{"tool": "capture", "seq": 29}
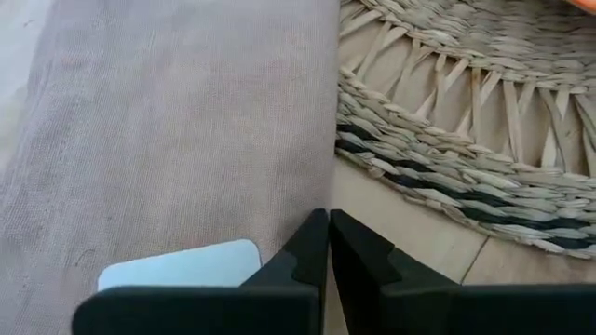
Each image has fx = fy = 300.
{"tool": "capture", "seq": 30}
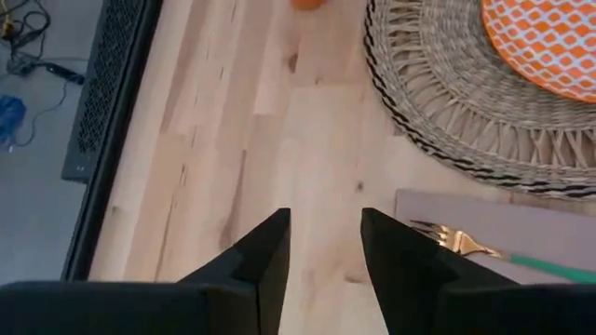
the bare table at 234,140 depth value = 15 in
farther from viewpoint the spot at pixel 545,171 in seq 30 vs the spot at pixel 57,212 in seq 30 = The spot at pixel 57,212 in seq 30
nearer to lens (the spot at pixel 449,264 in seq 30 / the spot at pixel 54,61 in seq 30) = The spot at pixel 449,264 in seq 30
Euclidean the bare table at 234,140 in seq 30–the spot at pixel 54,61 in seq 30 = 82 in
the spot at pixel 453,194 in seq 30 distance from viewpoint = 12 in
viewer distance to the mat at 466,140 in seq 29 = 5 in
